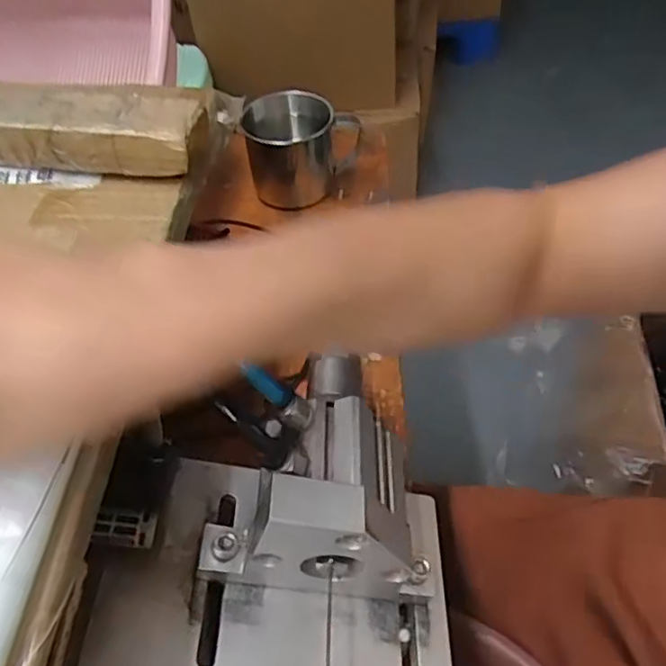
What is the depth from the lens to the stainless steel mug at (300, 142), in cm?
50.4
